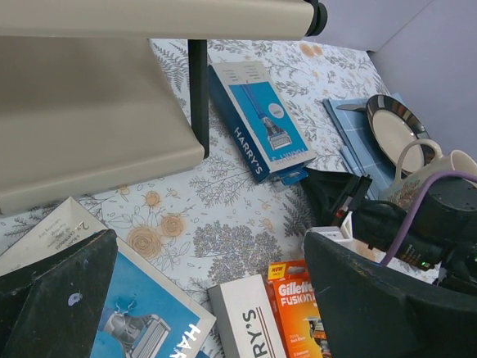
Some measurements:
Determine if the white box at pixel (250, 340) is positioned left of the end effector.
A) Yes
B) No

B

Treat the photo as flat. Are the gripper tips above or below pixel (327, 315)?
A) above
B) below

A

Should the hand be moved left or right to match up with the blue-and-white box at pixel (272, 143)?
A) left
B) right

B

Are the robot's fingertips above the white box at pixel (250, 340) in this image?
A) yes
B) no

A

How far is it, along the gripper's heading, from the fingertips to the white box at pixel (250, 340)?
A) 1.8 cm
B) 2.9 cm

A

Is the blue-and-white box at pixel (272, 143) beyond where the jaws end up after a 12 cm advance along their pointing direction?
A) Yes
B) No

A

